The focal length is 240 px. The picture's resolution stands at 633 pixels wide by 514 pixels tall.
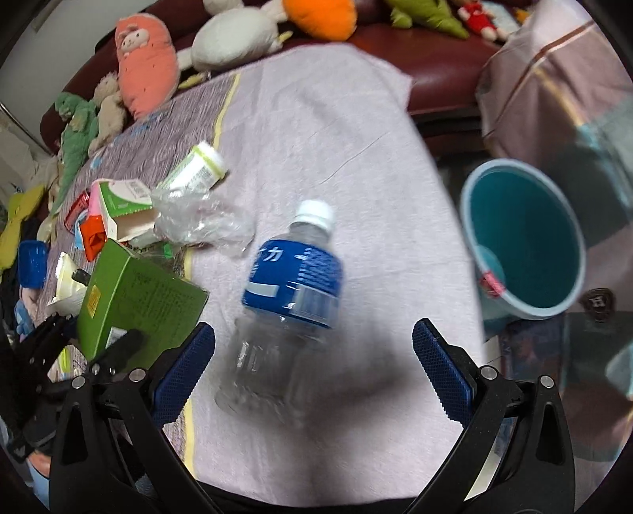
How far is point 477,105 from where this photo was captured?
42.2 centimetres

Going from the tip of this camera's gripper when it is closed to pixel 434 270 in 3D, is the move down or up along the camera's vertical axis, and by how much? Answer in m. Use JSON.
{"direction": "up", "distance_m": 0.024}

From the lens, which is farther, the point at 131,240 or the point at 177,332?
the point at 131,240

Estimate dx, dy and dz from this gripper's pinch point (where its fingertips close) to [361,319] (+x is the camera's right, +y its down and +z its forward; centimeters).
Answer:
(3.6, 1.3, 4.9)

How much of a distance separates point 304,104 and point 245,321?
0.287m

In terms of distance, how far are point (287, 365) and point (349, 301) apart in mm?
71

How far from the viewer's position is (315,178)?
0.778 feet

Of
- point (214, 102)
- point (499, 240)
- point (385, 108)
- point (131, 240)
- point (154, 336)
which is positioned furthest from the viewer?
point (499, 240)

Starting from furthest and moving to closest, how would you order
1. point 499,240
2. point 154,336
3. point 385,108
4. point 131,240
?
point 499,240
point 385,108
point 131,240
point 154,336

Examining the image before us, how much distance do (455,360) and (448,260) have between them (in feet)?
0.425

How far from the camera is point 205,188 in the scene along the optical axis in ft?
0.822

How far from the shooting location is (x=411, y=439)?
0.438ft

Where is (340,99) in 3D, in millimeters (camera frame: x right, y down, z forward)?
(37, -212, 282)

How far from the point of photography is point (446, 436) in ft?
0.417

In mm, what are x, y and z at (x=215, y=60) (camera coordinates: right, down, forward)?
(-250, -494, 432)

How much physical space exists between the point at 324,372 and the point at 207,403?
0.114m

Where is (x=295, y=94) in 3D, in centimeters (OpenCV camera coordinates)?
(-2.6, -24.2, 30.9)

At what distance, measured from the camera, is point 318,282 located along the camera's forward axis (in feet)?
0.464

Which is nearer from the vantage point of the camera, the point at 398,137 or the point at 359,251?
the point at 359,251

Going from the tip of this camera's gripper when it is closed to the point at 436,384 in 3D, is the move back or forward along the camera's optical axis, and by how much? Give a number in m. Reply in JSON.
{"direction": "back", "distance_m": 0.052}

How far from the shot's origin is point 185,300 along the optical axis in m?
0.184

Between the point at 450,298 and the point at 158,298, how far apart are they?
226 mm

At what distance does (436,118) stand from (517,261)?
1.259ft

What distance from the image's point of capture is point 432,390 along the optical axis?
0.477 feet

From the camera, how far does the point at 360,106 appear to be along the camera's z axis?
269 millimetres

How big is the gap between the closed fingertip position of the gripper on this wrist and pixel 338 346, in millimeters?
58

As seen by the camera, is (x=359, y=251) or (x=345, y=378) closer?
(x=345, y=378)
